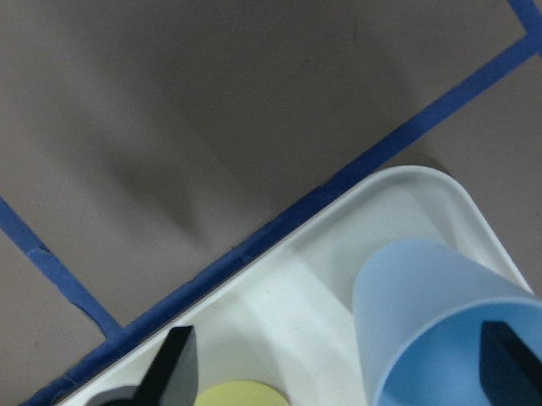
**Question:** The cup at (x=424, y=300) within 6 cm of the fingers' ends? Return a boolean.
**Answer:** true

